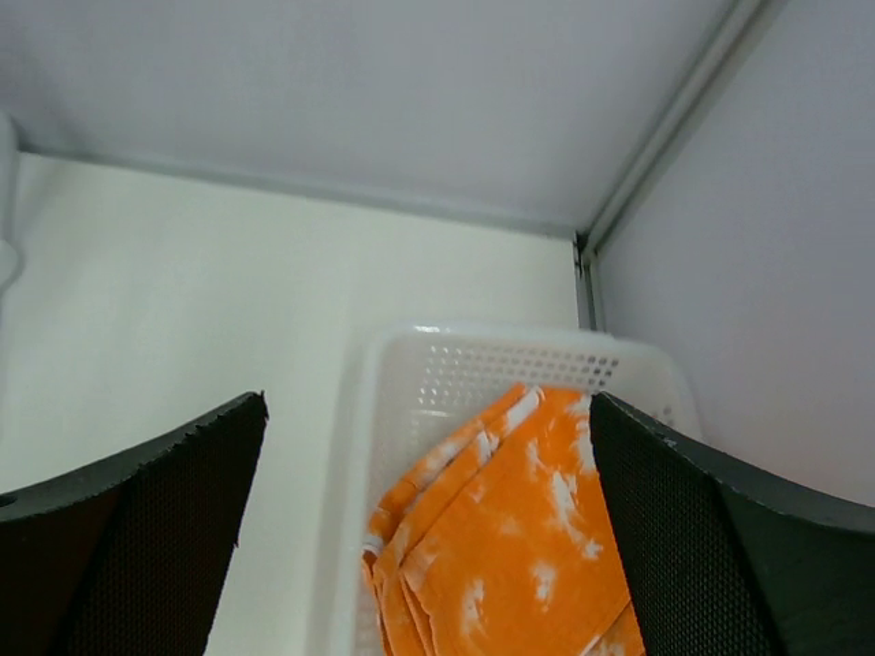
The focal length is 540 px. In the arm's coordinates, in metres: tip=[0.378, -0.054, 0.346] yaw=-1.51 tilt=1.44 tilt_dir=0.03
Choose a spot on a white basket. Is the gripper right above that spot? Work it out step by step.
White basket: at (429, 379)
Spot straight below the gripper: (368, 550)
Offset right in the image ≈ 0.047 m
Offset up in the image ≈ 0.150 m
Image right, in the arm's axes = (cos(yaw), sin(yaw)) = (cos(-1.51), sin(-1.51)) = (0.061, -0.998)
Image up, in the arm's axes = (-sin(yaw), cos(yaw)) = (0.998, 0.061)
Move = offset right × image right + offset up × image up = 0.047 × (0.061, -0.998) + 0.150 × (0.998, 0.061) = (0.153, -0.038) m
New position = tip + move = (0.378, -0.054) + (0.153, -0.038) = (0.531, -0.092) m
Distance to move = √(0.153² + (-0.038)²) = 0.158 m
Lined up (within 0.02 m)? 0.158 ≥ 0.02, so no
